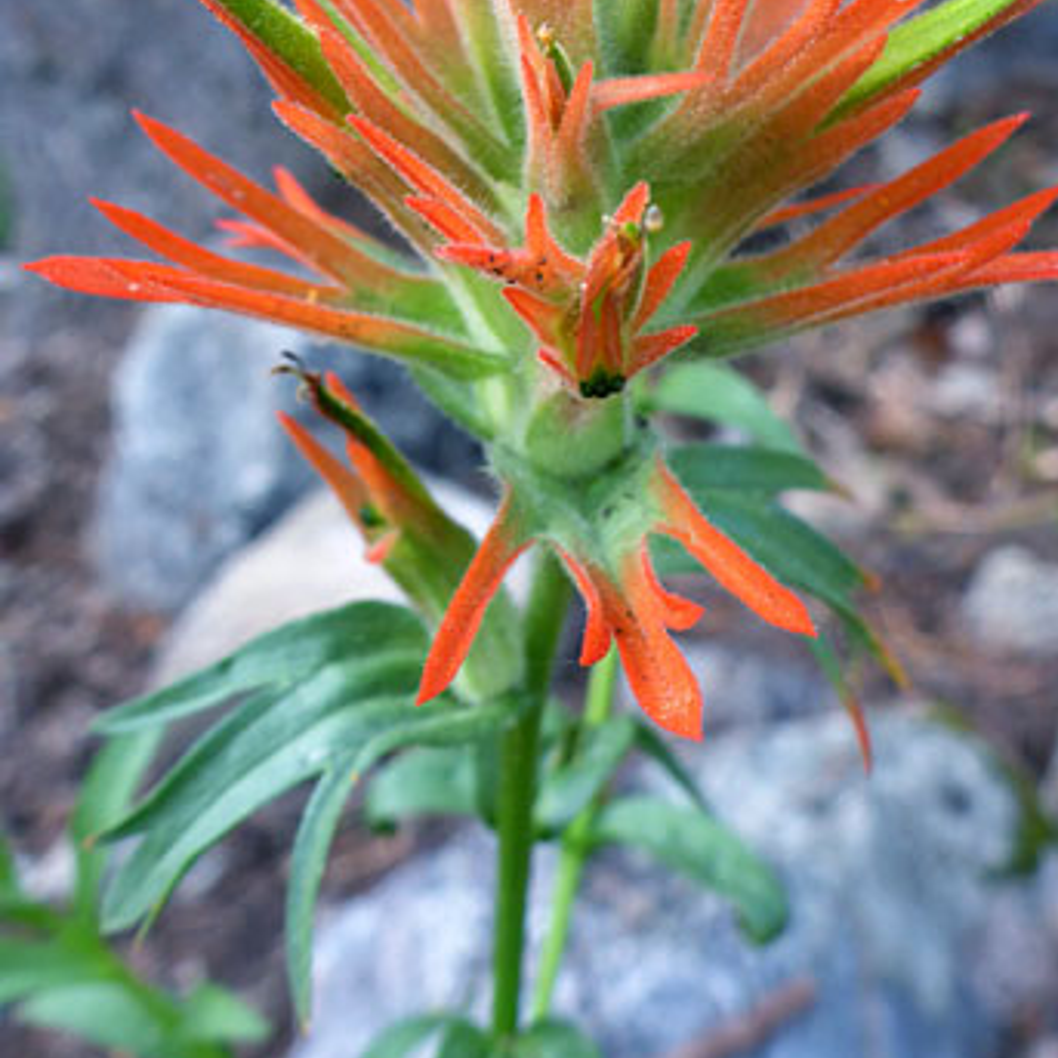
From the camera's viewpoint, the closer of the indian paintbrush flower and the green stem at pixel <525, 791> is the indian paintbrush flower.
